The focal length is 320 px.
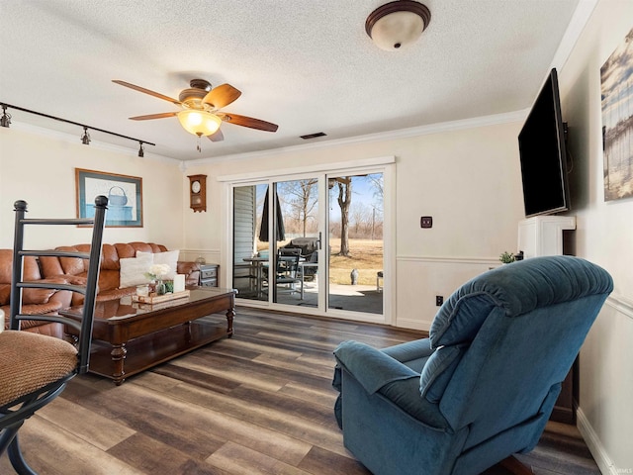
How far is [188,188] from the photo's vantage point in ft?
18.7

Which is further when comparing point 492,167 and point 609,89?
point 492,167

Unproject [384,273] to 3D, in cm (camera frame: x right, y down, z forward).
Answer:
(87, 46, 410)

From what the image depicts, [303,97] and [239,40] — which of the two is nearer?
[239,40]

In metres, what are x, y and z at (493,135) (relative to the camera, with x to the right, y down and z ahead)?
(1.96, -1.14, 3.54)

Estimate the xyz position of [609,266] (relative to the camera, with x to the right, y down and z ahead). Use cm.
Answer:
(141, 14, 153)

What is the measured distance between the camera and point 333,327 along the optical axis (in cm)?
399

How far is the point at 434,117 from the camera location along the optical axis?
356 cm

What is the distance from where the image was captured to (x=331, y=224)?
14.7ft

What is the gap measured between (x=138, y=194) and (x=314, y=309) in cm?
327

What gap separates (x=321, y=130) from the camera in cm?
401

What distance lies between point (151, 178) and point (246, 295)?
8.07 ft

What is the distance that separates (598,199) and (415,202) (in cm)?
226

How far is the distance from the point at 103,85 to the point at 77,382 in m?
2.48

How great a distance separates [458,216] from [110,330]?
360cm

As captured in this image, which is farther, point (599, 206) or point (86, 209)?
point (86, 209)

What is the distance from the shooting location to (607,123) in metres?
1.49

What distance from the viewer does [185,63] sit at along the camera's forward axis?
2.45 m

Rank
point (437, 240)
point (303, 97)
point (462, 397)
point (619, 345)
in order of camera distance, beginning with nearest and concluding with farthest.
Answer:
point (462, 397)
point (619, 345)
point (303, 97)
point (437, 240)

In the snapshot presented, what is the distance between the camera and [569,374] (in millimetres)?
1940

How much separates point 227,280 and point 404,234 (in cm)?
297

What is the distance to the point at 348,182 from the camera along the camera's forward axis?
4375mm

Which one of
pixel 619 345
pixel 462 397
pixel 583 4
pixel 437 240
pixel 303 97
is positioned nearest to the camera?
pixel 462 397
